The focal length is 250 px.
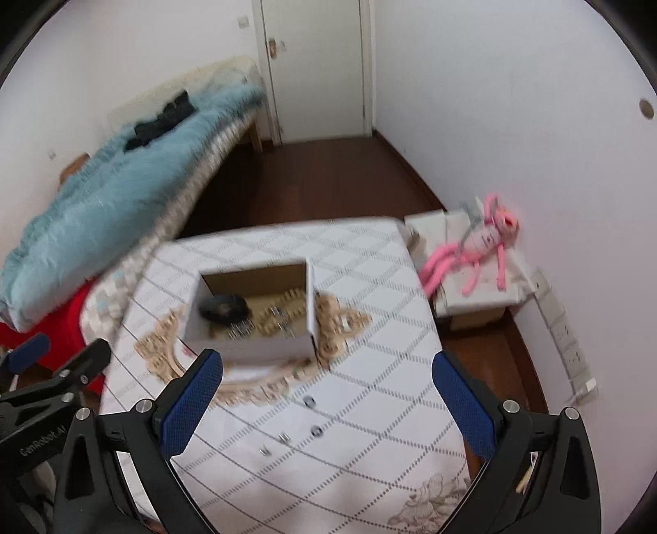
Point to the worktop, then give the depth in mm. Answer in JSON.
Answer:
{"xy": [370, 296], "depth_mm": 396}

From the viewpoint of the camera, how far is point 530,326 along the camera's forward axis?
0.62m

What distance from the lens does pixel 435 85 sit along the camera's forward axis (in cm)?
87.5

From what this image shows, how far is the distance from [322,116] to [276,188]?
3.329ft

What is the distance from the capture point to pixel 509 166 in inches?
23.90

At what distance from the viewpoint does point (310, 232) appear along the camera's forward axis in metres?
0.51

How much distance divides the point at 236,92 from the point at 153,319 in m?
1.57

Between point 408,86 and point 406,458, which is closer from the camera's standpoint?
point 406,458

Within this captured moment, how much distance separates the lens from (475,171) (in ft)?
2.66

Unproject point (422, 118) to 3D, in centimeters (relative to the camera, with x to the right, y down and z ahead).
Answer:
(53.1, -89.3, 113.1)

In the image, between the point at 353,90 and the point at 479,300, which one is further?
the point at 353,90

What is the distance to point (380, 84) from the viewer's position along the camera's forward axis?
61.71 inches

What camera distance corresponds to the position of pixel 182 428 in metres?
0.07

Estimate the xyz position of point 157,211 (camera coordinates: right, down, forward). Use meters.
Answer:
(-0.473, -0.190, 0.577)

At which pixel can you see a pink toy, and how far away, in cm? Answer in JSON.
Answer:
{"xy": [476, 247], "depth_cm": 72.0}

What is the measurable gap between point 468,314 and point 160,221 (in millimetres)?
952

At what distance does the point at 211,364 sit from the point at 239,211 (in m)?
1.43

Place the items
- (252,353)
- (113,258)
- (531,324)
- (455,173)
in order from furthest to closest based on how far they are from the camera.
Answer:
(455,173)
(531,324)
(113,258)
(252,353)

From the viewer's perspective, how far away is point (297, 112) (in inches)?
73.69
